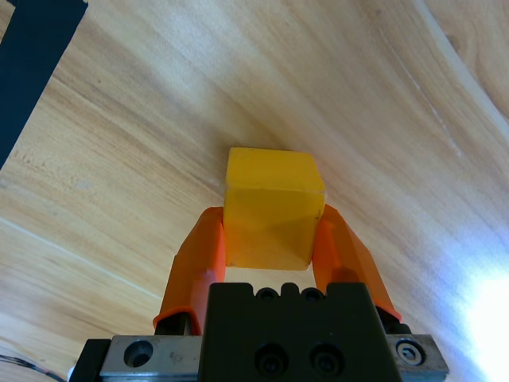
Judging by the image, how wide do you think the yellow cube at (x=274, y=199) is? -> Around 3.9 centimeters across.
